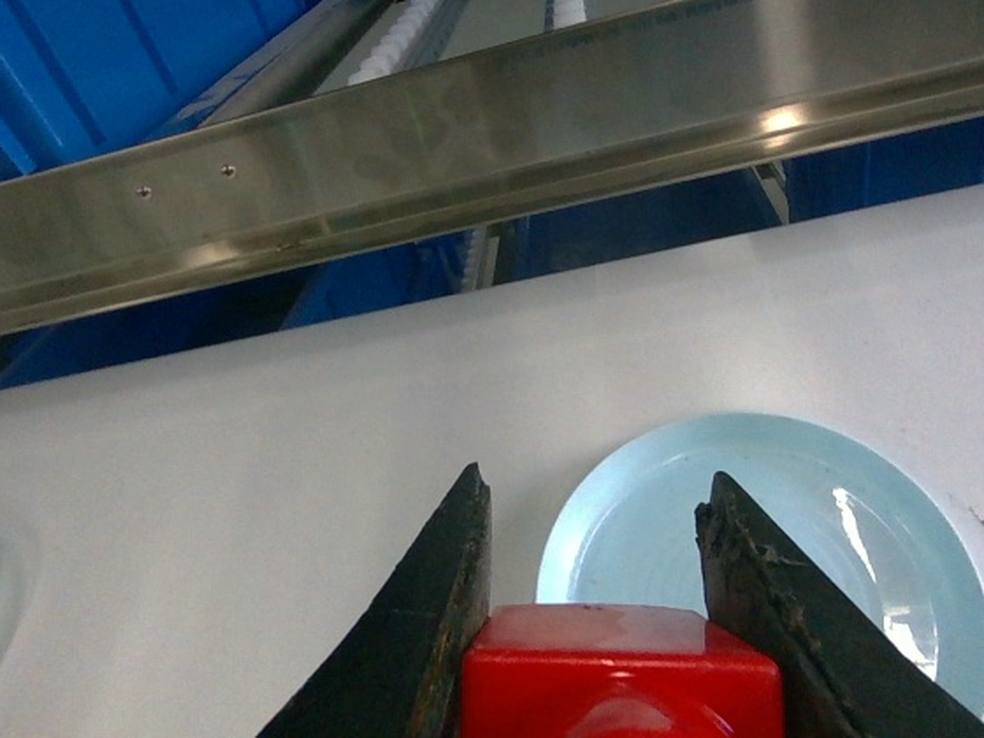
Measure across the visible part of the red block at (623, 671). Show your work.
True size ≈ 3.3 cm
Edges: (463, 671), (779, 671)
Apparent size = 779 − 463 = 316 px
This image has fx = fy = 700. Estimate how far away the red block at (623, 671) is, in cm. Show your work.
Depth = focal length × true size ÷ apparent size = 700 × 3.3 ÷ 316 = 7.3 cm
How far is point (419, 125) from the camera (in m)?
0.390
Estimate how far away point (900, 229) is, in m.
0.456
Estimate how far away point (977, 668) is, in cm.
26.7
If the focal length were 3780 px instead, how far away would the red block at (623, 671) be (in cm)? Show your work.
Depth = focal length × true size ÷ apparent size = 3780 × 3.3 ÷ 316 = 39.5 cm
